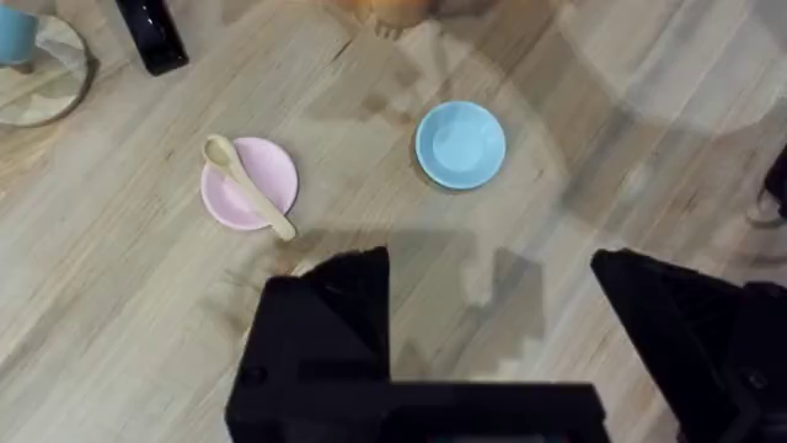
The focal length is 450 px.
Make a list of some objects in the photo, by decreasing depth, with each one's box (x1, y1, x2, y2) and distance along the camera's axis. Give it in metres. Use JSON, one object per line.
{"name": "black plastic object", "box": [764, 146, 787, 219], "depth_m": 0.410}
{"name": "blue bowl", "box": [416, 101, 505, 190], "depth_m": 0.398}
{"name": "pink plate", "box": [202, 138, 299, 231], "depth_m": 0.382}
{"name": "round wooden board", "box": [0, 16, 91, 127], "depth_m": 0.380}
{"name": "wooden spoon", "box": [203, 134, 296, 241], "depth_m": 0.373}
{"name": "black plastic object", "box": [116, 0, 188, 76], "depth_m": 0.370}
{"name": "black plastic object", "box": [225, 247, 609, 443], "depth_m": 0.088}
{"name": "black plastic object", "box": [591, 250, 787, 443], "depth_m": 0.087}

